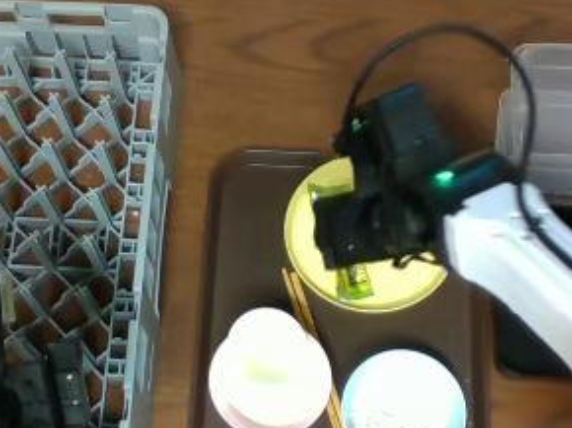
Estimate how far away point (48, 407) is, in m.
0.639
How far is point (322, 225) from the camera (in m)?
0.815
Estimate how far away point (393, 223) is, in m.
0.737
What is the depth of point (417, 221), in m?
0.637
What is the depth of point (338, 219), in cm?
79.5
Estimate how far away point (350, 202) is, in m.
0.799
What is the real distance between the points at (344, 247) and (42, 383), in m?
0.298
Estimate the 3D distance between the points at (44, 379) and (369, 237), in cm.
31.5
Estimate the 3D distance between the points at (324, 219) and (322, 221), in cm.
0.3
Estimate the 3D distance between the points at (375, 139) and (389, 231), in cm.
8.8
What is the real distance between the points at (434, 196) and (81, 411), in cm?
29.7
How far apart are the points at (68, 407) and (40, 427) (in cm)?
2.6
